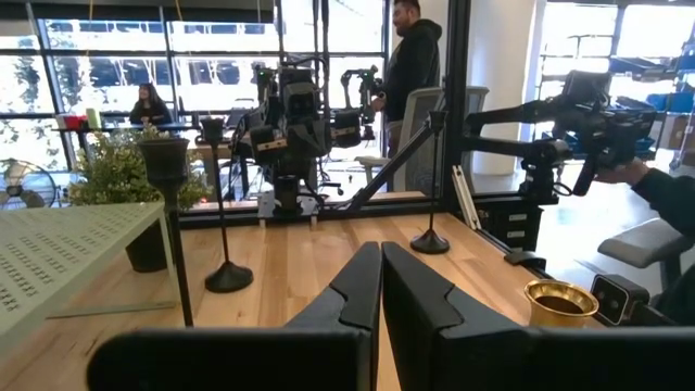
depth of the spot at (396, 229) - 747 mm
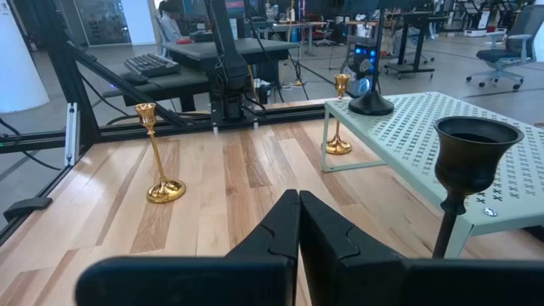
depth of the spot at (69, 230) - 413 mm
